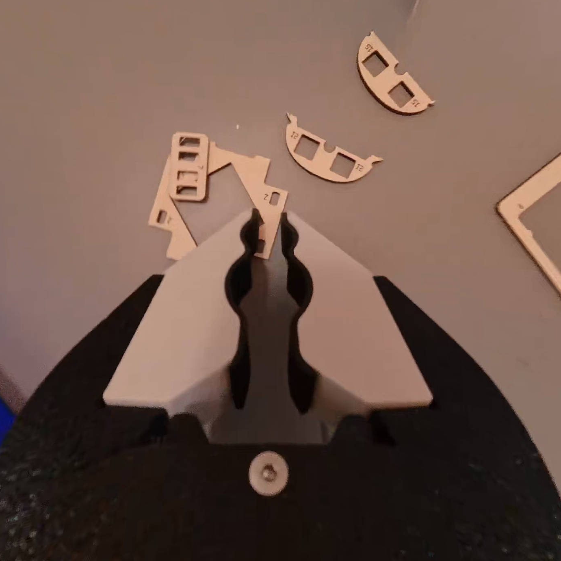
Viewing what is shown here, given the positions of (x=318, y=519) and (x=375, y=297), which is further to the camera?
(x=375, y=297)

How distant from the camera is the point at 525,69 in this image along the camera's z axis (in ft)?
0.501

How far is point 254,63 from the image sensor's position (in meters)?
0.145

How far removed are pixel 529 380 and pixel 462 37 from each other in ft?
0.554

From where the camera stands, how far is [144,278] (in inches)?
5.93

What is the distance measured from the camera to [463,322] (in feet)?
0.533

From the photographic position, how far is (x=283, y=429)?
0.161 meters

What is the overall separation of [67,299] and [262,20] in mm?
159

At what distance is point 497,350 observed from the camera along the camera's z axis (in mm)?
165

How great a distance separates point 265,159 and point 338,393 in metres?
0.113

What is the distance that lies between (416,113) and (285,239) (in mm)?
93

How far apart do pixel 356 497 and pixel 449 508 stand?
0.013 m

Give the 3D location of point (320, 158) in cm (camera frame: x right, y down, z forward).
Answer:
(1.8, -5.7, 14.8)

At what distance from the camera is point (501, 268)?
6.35 inches

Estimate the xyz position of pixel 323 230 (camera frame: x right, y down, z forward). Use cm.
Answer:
(2.0, -2.4, 15.5)

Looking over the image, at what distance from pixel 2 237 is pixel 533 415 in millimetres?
263

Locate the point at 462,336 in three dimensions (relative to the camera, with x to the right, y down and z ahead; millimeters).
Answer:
(87, 26, 163)

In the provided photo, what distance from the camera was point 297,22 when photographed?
144mm

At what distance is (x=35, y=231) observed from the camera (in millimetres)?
145
